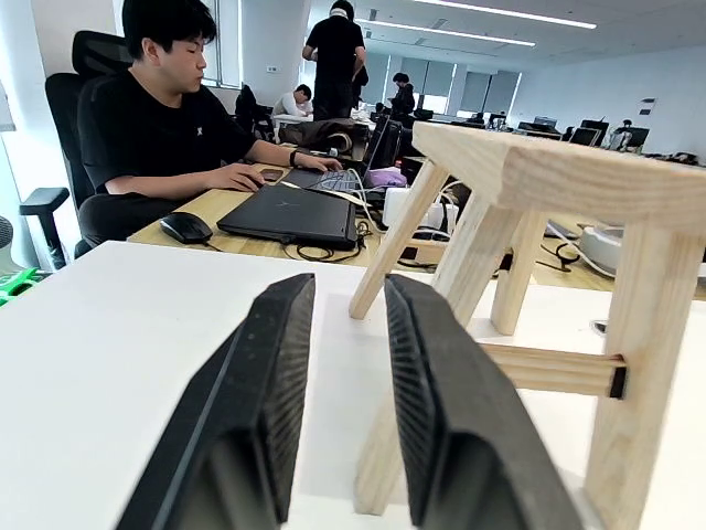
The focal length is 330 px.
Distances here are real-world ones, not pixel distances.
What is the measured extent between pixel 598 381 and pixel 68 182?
1.666 metres

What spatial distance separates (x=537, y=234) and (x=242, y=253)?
436 millimetres

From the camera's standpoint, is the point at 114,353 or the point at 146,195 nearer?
the point at 114,353

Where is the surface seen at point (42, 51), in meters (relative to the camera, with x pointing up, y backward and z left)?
(0.744, -1.088, 1.034)

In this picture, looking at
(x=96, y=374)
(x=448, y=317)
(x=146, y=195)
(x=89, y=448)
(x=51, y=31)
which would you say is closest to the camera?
(x=448, y=317)

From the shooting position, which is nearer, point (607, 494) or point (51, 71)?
point (607, 494)

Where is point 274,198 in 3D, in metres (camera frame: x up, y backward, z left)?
(0.185, -0.819, 0.188)

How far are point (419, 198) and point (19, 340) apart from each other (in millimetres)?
405

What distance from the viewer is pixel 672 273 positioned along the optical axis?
6.88 inches

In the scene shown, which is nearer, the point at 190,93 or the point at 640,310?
the point at 640,310

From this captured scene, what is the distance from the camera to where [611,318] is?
0.206 meters

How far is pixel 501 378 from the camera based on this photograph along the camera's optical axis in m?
0.060

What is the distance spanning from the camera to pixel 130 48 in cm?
88.8

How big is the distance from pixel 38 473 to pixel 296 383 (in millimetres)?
261

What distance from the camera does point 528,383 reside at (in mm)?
183

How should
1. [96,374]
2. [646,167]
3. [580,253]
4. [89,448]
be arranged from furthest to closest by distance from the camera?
[580,253]
[96,374]
[89,448]
[646,167]

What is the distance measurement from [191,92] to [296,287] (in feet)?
3.799

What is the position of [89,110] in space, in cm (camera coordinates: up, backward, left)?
(42.8, -87.9, 68.8)

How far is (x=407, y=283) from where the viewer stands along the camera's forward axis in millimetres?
85

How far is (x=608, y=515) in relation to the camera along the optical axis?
21.7 centimetres

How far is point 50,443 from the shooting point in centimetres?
23.2

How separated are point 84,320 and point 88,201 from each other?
607 millimetres

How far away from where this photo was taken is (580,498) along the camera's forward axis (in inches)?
9.29
